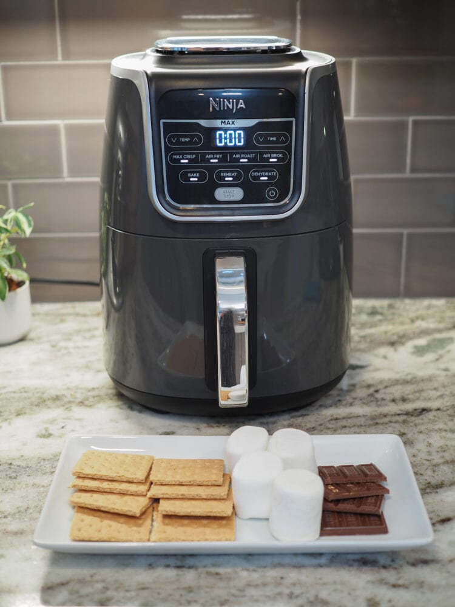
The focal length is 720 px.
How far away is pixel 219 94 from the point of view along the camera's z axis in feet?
2.13

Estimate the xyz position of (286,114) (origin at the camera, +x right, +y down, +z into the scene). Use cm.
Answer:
(5, -17, 66)

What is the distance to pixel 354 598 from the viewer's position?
529 millimetres

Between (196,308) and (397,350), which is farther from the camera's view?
(397,350)

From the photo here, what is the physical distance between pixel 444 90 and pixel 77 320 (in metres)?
0.60

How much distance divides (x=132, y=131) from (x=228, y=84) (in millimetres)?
99

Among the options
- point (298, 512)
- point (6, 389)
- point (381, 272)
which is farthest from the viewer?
point (381, 272)

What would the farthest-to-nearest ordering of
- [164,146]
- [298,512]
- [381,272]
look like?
1. [381,272]
2. [164,146]
3. [298,512]

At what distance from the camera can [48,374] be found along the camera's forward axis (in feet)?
2.87

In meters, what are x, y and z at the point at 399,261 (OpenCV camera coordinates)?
(0.26, -0.06, 1.08)

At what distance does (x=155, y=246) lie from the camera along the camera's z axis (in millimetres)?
693

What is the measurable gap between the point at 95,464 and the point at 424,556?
0.29 m

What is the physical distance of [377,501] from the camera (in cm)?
60

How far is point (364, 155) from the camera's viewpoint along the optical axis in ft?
3.36

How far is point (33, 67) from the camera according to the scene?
98cm

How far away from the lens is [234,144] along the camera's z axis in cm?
66

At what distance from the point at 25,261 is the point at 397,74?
23.5 inches

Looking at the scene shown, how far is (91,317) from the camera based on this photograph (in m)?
1.04

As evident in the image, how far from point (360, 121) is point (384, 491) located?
0.58 m

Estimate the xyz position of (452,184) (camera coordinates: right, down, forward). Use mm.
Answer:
(325, -172, 1041)

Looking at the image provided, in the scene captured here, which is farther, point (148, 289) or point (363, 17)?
point (363, 17)

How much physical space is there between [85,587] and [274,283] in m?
0.32

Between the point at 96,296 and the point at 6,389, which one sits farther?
the point at 96,296
